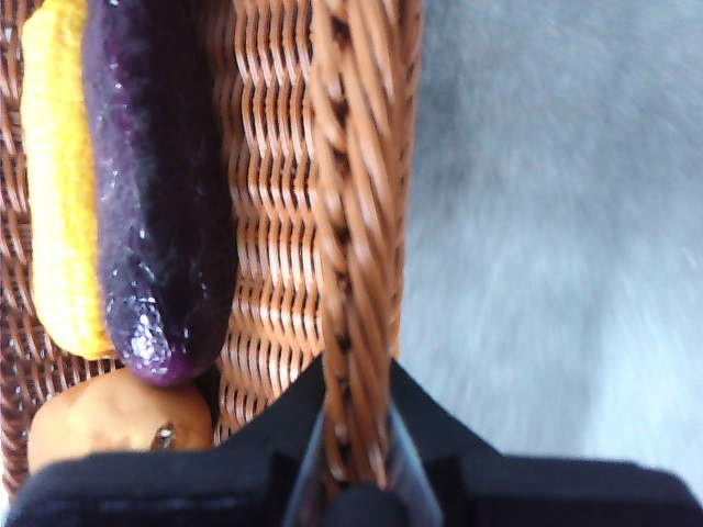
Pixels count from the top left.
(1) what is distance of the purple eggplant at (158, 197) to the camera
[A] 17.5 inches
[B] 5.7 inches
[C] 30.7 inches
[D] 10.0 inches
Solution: B
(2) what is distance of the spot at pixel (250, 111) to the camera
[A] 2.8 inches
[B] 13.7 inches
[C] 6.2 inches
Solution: C
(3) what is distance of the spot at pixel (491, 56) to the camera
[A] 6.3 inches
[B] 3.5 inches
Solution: A
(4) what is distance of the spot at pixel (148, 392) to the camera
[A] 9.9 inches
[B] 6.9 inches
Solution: B
